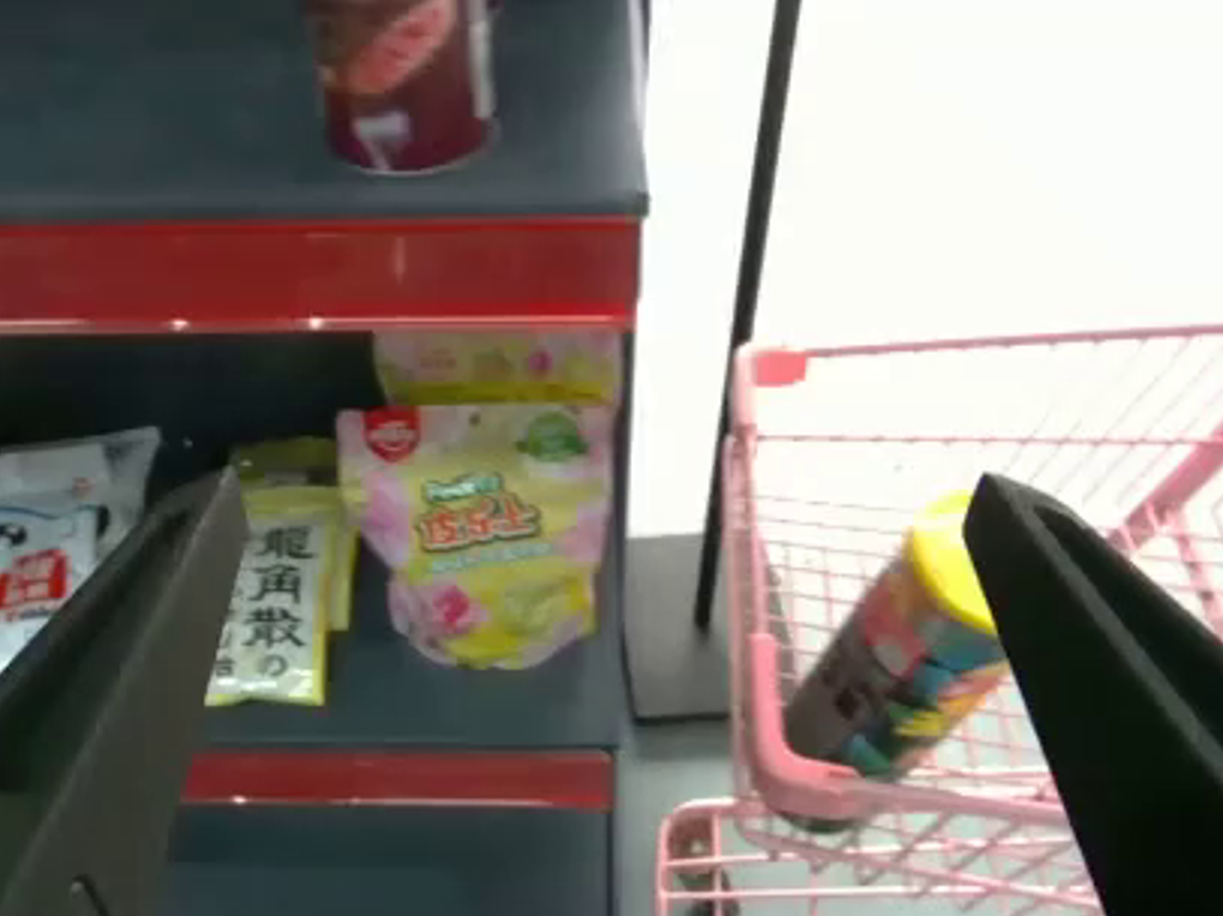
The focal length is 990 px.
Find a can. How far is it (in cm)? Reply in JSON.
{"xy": [446, 100], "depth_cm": 35.3}
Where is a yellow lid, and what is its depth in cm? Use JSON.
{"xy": [933, 542], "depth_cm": 38.6}
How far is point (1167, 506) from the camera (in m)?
0.750
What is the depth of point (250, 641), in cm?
71.3
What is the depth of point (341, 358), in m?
0.791
